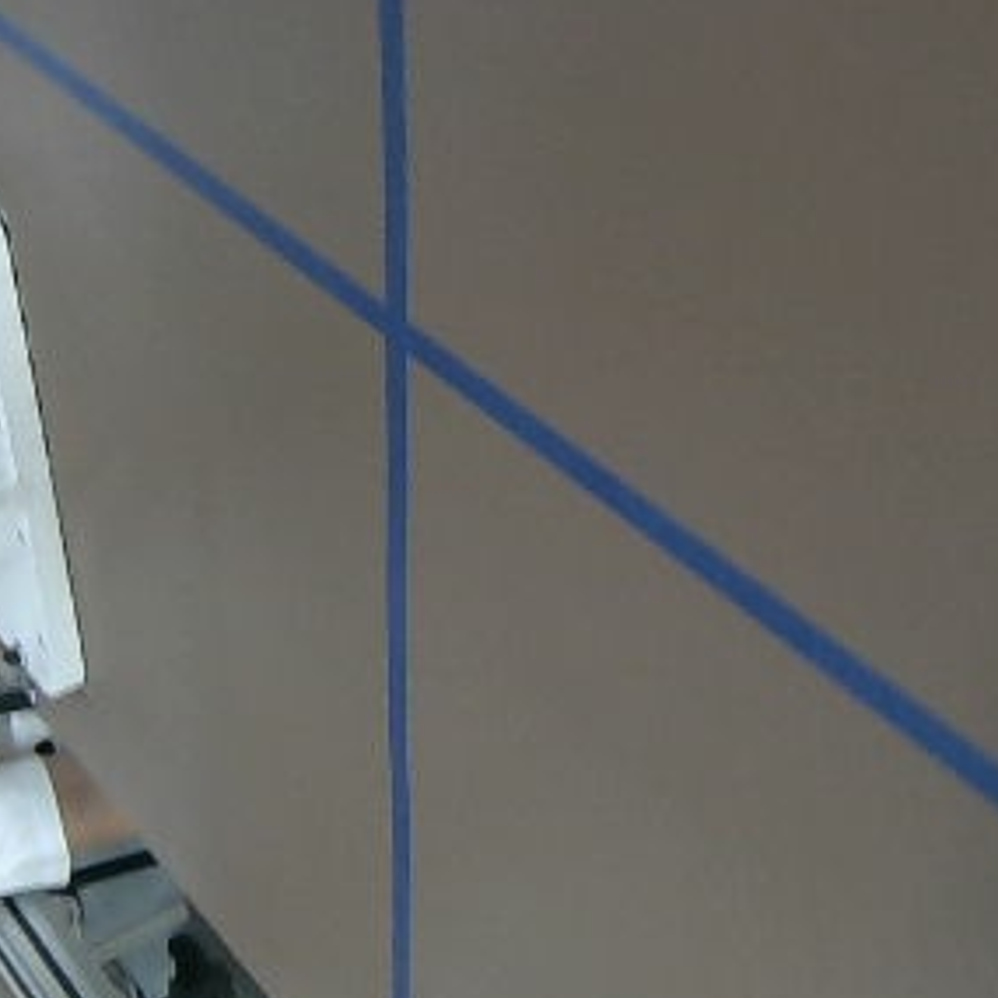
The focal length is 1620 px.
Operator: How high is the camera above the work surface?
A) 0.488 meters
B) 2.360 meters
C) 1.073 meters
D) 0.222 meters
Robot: D
